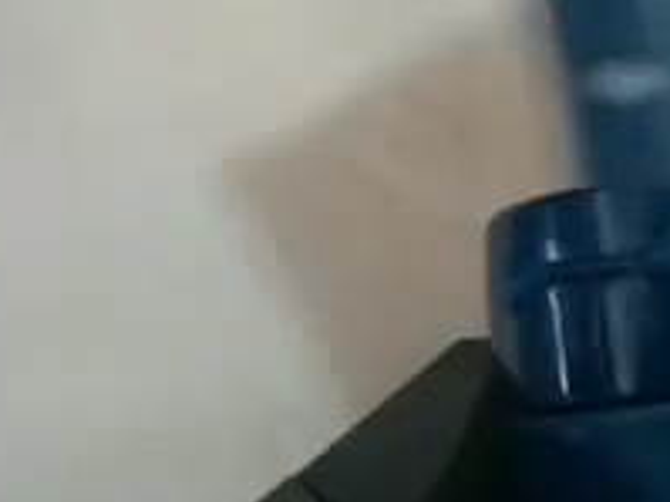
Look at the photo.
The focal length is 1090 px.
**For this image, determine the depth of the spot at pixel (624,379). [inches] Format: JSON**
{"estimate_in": 3.4}

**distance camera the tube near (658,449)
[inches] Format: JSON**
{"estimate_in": 3.3}

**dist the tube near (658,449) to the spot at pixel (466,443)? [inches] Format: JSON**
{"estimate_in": 0.6}

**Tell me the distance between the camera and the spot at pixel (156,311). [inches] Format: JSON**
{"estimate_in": 5.1}

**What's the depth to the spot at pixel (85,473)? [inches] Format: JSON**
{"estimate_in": 5.0}

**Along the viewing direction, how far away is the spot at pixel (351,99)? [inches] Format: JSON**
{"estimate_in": 5.2}

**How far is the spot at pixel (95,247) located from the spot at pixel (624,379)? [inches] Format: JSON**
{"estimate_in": 2.7}

